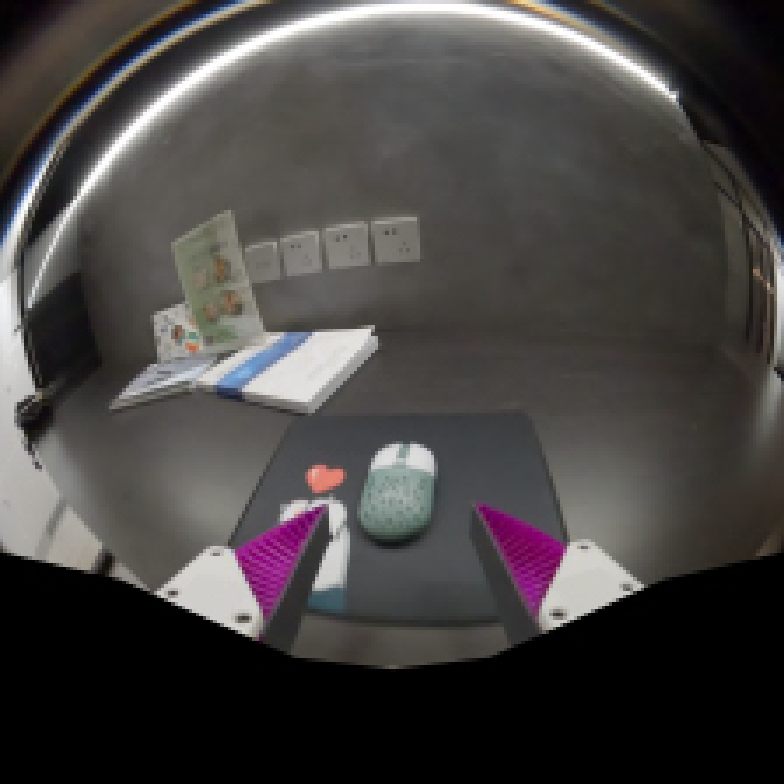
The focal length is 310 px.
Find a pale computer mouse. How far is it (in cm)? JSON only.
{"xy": [397, 505], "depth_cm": 22.9}
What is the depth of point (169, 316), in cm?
67.2
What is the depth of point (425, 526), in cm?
23.1
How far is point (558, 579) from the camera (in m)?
0.073
